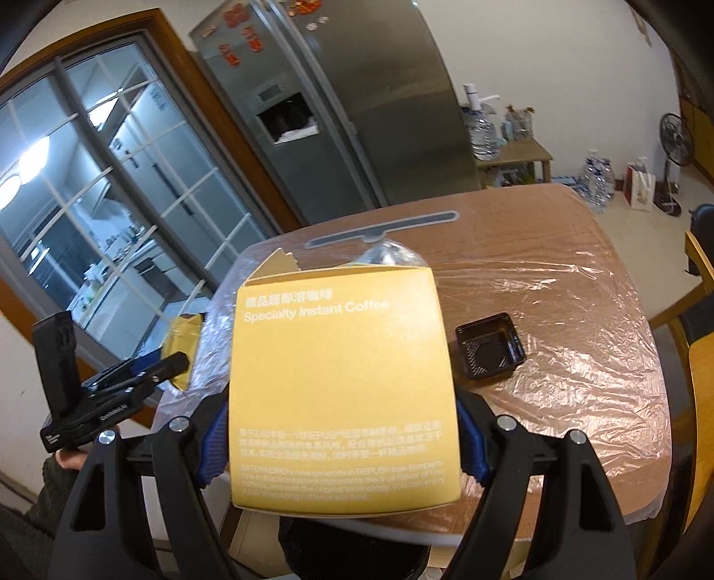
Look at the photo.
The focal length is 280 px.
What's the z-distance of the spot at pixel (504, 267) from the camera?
Approximately 10.9 inches.
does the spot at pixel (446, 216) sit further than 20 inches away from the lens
No.
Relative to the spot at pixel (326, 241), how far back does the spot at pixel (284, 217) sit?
Approximately 37.8 inches.
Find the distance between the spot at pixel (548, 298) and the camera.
Approximately 8.9 inches.
